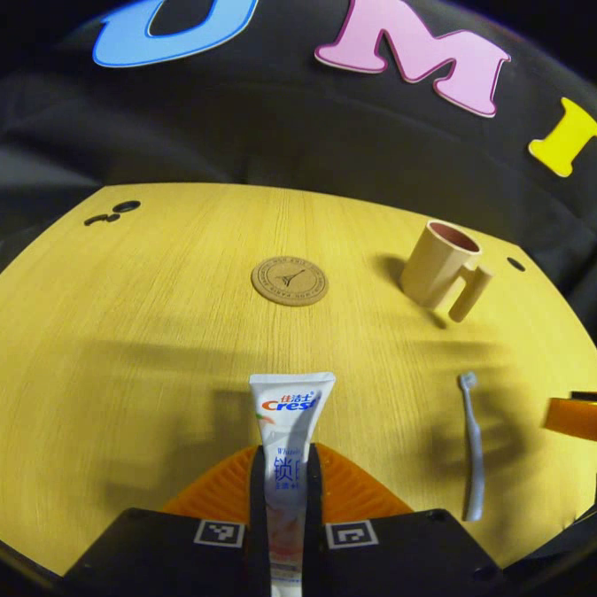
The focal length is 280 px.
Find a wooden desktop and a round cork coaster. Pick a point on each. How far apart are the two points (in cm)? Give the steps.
Wooden desktop: at (104, 354), depth ≈ 21.9 cm
Round cork coaster: at (290, 281), depth ≈ 32.3 cm
Offset in the image plane ≈ 19.1 cm
Depth offset = 32.3 - 21.9 = 10.4 cm
Distance = √(offset in the image plane² + depth offset²) = √(19.1² + 10.4²) = 21.7 cm
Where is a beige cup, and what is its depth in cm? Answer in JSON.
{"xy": [439, 268], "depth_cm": 29.0}
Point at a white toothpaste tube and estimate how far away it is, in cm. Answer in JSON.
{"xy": [290, 412], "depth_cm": 14.5}
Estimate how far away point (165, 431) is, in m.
0.186
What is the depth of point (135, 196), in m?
0.444
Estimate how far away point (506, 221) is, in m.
0.505
